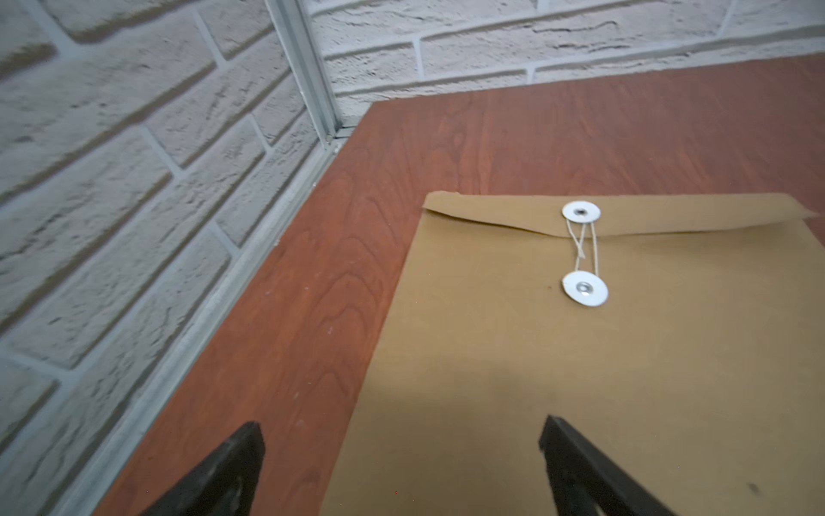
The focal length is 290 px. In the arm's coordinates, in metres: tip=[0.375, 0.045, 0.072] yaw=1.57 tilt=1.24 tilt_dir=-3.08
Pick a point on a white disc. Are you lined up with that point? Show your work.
White disc: pixel (585, 287)
Going straight down, the gripper lands at: (430, 470)
Gap right in the image: about 0.101 m
Gap up in the image: about 0.083 m
Image right, in the arm's axes = (cos(yaw), sin(yaw)) = (cos(1.57), sin(1.57)) = (0.001, 1.000)
Image up, in the arm's axes = (-sin(yaw), cos(yaw)) = (-1.000, 0.001)
Move = gap right * image right + gap up * image up = 0.101 * (0.001, 1.000) + 0.083 * (-1.000, 0.001) = (-0.083, 0.101) m
Target = tip + move = (0.375, 0.045) + (-0.083, 0.101) = (0.292, 0.146) m
Distance to move = sqrt((-0.083)^2 + 0.101^2) = 0.131 m
Lined up (within 0.02 m)? 0.131 >= 0.02, so no
